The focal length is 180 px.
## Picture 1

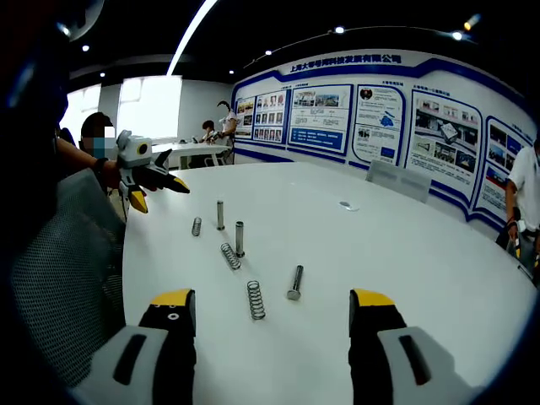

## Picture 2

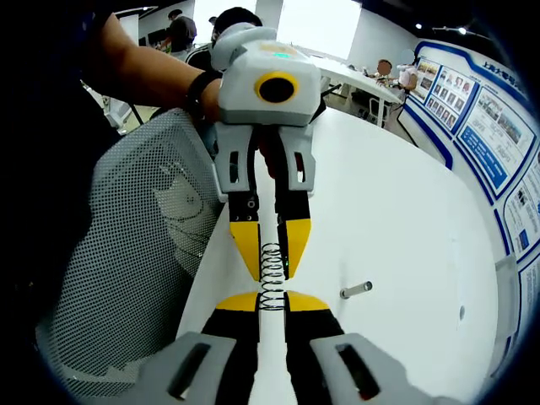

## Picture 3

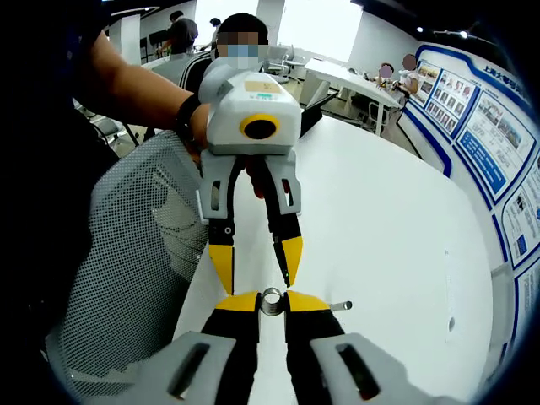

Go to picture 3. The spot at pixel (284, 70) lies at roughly 8 ft from the camera.
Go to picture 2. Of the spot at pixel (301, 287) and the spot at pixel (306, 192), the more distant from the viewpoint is the spot at pixel (301, 287).
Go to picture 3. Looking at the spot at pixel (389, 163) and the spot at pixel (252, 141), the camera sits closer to the spot at pixel (252, 141).
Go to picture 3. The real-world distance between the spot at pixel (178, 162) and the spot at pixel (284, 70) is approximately 11 ft.
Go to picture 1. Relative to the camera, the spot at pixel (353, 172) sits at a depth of 7 ft.
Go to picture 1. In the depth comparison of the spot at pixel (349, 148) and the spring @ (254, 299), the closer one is the spring @ (254, 299).
